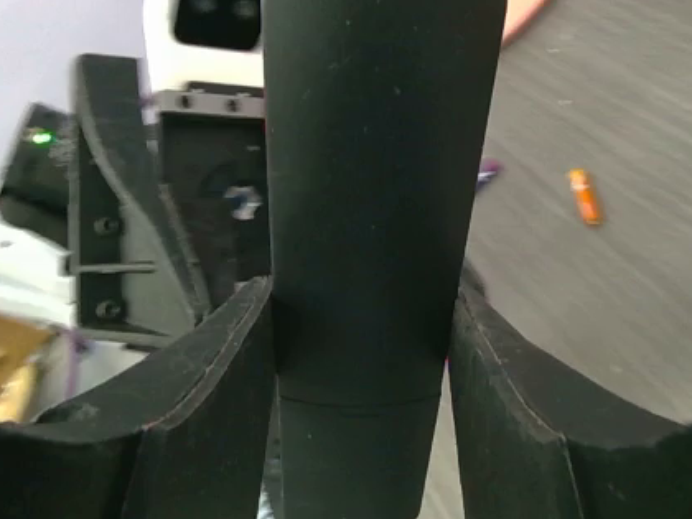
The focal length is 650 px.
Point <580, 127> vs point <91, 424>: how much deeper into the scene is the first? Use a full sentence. The extra depth of point <580, 127> over point <91, 424> is 38.7 cm.
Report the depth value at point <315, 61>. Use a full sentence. The z-distance from the camera to point <315, 61> is 9.8 cm.
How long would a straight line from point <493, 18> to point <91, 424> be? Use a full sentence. The actual distance between point <493, 18> and point <91, 424> is close to 7.9 cm.
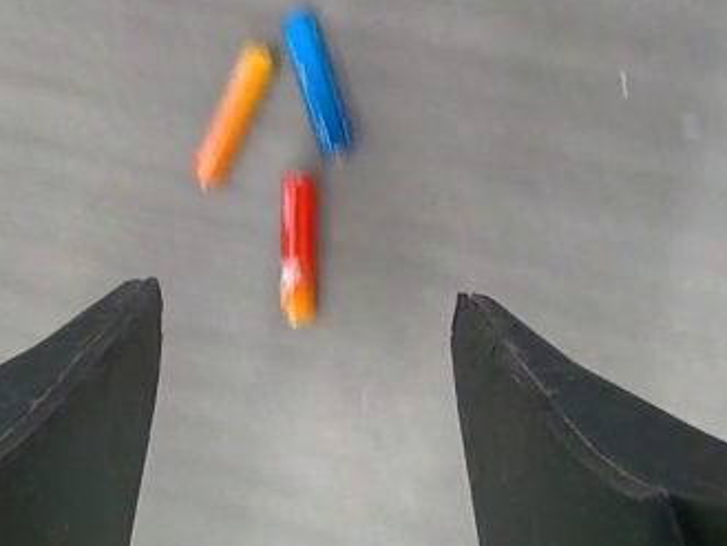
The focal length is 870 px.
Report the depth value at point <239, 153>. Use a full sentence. The z-distance from the camera to point <239, 153> is 26.0 cm.
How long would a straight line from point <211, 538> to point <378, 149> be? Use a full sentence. The actual distance between point <211, 538> and point <378, 149> is close to 13.3 cm.
